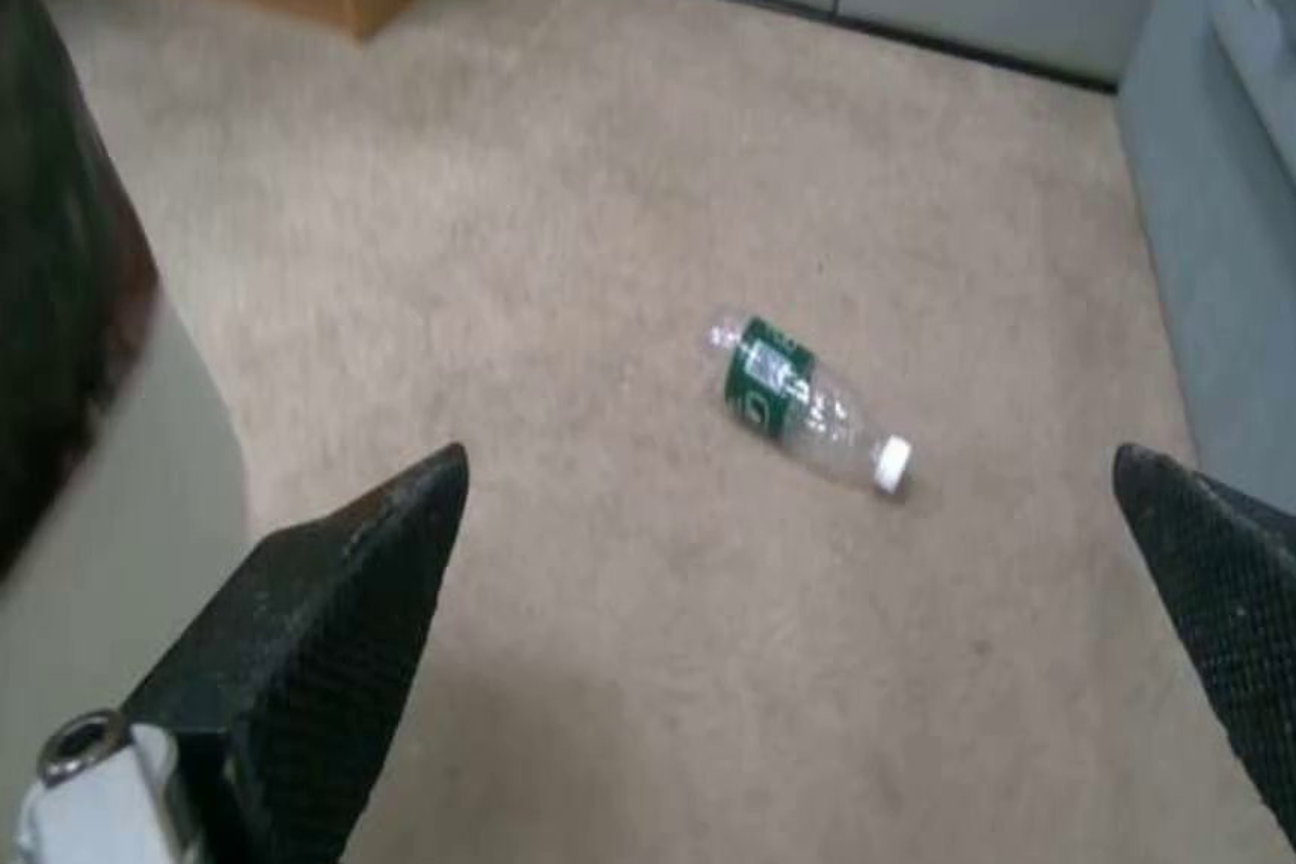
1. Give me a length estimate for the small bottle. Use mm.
About 211 millimeters.
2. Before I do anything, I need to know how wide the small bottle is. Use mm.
About 74 millimeters.
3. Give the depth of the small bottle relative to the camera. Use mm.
About 609 millimeters.
